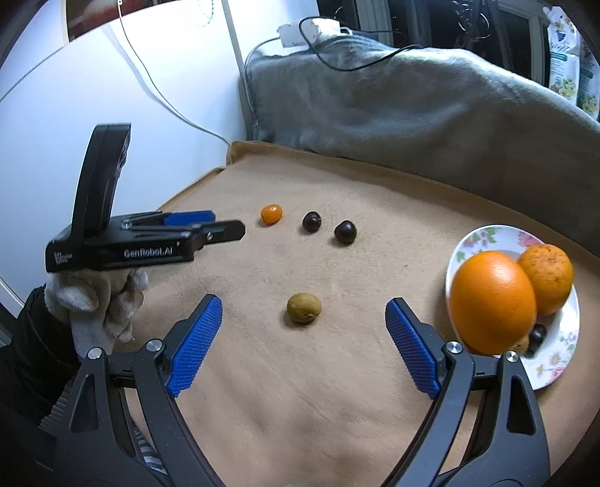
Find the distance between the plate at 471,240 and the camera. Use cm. roughly 18.9 centimeters
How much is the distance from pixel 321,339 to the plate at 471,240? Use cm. roughly 17.7 centimeters
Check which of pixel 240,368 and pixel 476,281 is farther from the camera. pixel 240,368
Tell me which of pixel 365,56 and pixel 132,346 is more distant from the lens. pixel 365,56
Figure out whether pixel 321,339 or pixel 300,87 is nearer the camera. pixel 321,339
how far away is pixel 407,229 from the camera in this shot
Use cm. roughly 25.3 centimeters
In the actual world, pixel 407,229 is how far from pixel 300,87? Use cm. roughly 28.1 centimeters
